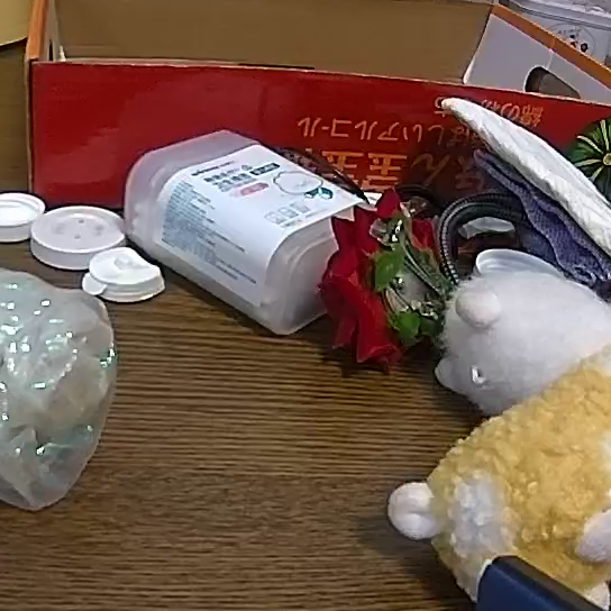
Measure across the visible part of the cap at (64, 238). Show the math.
Actual span ≈ 3.8 cm
Opposite edges: (30, 238), (124, 238)
Span in the image = 124 - 30 = 94 px
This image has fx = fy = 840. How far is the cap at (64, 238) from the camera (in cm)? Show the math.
Distance = focal length * actual span / span in the image = 840 * 3.8 / 94 = 34.0 cm
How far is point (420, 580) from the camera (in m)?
0.220
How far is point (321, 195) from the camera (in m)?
0.307
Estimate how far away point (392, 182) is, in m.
0.380
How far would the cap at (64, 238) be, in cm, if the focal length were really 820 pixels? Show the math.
Distance = focal length * actual span / span in the image = 820 * 3.8 / 94 = 33.1 cm
